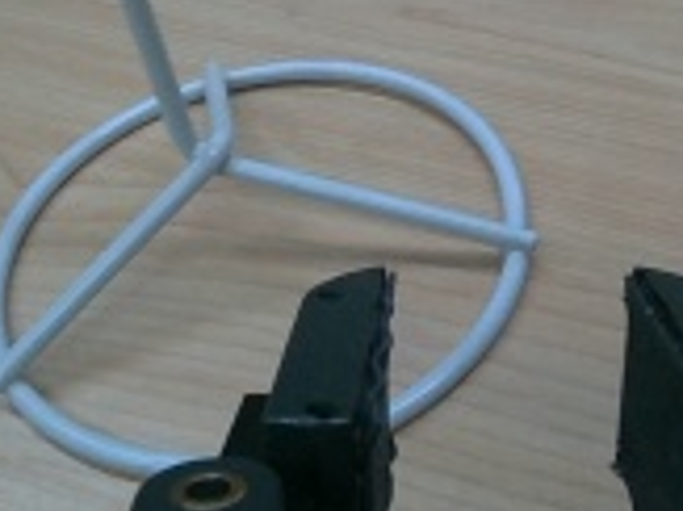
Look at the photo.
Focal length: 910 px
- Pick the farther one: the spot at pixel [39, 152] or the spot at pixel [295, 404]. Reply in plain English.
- Given the spot at pixel [39, 152] and the spot at pixel [295, 404], the farther one from the lens is the spot at pixel [39, 152].
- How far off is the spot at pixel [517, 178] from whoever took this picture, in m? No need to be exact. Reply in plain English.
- The spot at pixel [517, 178] has a depth from the camera of 0.23 m.
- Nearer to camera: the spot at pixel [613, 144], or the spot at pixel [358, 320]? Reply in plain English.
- From the camera's viewpoint, the closer of the spot at pixel [613, 144] and the spot at pixel [358, 320] is the spot at pixel [358, 320].
